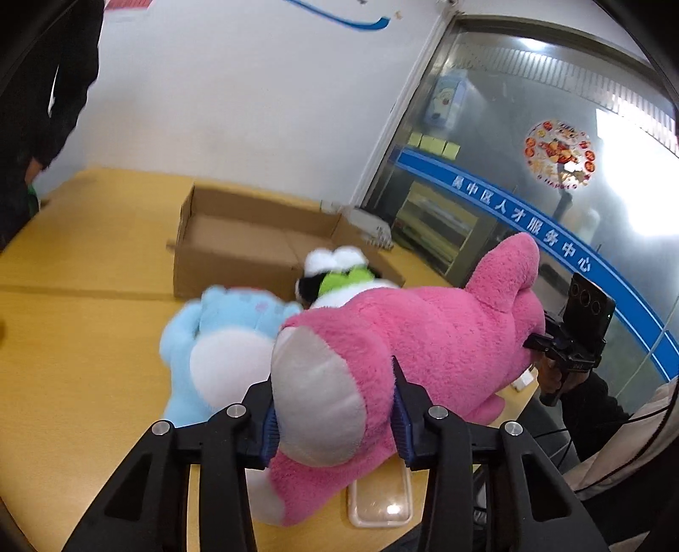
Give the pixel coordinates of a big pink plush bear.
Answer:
[424, 335]

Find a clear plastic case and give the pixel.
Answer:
[379, 497]

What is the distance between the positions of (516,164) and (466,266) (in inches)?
19.49

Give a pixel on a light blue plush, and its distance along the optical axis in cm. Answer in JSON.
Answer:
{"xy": [211, 339], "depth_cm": 19.9}

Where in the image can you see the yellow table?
(85, 339)

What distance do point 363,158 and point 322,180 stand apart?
26.0cm

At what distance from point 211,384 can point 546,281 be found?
3.372 ft

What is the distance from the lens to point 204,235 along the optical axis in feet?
1.645

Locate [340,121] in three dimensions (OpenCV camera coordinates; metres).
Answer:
(0.020, -0.823, 1.064)

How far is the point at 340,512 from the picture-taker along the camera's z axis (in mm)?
179

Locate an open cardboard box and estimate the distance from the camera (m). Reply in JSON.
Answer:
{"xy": [238, 263], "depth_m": 0.307}

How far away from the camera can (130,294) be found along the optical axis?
28.4cm

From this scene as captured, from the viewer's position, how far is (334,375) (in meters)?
0.080

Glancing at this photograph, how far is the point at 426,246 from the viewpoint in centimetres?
115.1

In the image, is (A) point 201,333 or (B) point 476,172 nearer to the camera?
(A) point 201,333

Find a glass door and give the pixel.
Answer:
(530, 169)

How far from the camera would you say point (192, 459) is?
0.059 meters

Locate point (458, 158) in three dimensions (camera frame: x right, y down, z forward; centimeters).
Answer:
(56.6, -61.7, 99.3)

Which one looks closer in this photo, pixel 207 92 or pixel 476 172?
pixel 207 92

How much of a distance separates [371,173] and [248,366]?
1.352 meters

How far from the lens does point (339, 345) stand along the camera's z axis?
8.5 centimetres

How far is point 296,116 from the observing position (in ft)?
3.161

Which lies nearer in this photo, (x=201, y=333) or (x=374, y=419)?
(x=374, y=419)
